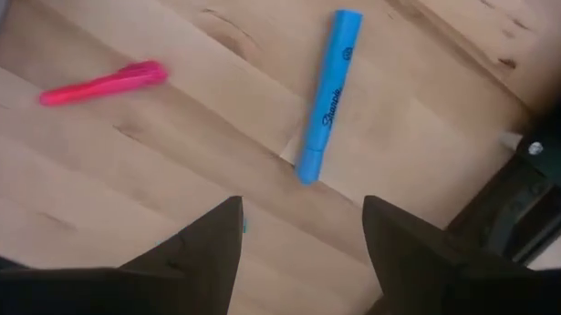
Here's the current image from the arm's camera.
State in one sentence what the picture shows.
The picture shows a blue marker and a pinkish-red pen or marker lying on a wooden surface, seen from above a dark two-fingered gripper.
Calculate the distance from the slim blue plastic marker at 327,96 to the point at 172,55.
My estimate is 10.8 cm.
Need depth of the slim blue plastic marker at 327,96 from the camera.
It's roughly 20.1 cm from the lens.
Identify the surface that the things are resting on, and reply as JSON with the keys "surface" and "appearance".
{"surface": "wood", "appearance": "light brown with visible grain and darker knots"}
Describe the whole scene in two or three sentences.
A bright blue marker and a pinkish-red pen or marker lie apart on a light wooden surface with visible grain and knots. Two dark gripper fingers reach in from the bottom edge, with a bit of something teal showing beside the left one. A dark object sits along the right side.
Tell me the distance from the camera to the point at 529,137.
Estimated at 21.7 cm.
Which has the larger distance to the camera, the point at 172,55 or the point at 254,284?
It's the point at 254,284.
